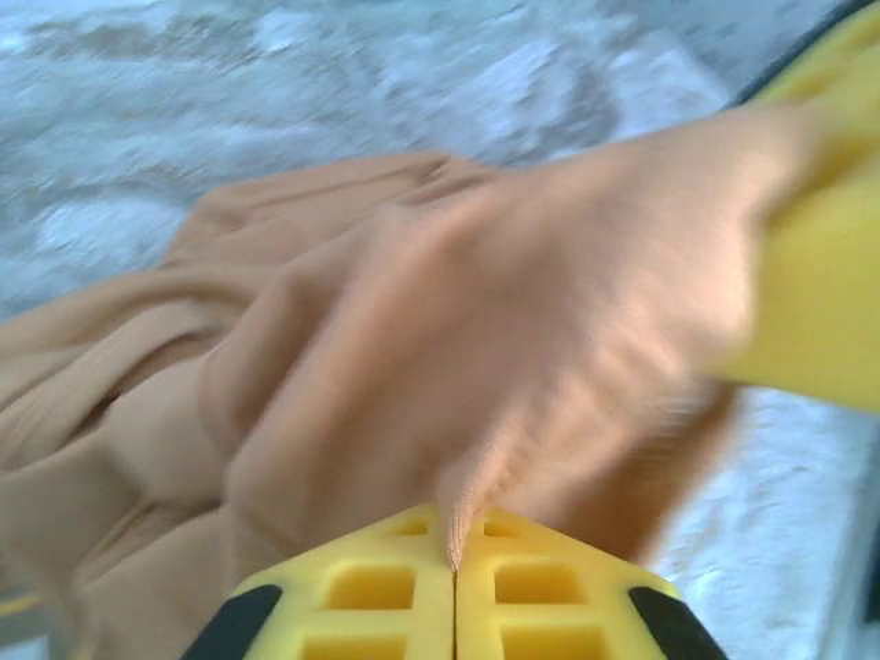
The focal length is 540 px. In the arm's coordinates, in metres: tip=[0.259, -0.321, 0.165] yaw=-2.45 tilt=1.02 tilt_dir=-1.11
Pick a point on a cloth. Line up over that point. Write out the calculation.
Cloth: at (362, 340)
Where the gripper would land: (454, 533)
Gap right in the image ≈ -0.020 m
Gap up in the image ≈ 0.029 m
Image right, in the arm's axes = (cos(yaw), sin(yaw)) = (cos(-2.45), sin(-2.45)) = (-0.770, -0.638)
Image up, in the arm's axes = (-sin(yaw), cos(yaw)) = (0.638, -0.770)
Move = gap right × image right + gap up × image up = -0.020 × (-0.770, -0.638) + 0.029 × (0.638, -0.770) = (0.034, -0.010) m
Goal = tip + move = (0.259, -0.321) + (0.034, -0.010) = (0.293, -0.331) m
Length of the move = √(0.034² + (-0.010)²) = 0.035 m
Lined up before moving (within 0.02 m)? 0.035 ≥ 0.02, so no
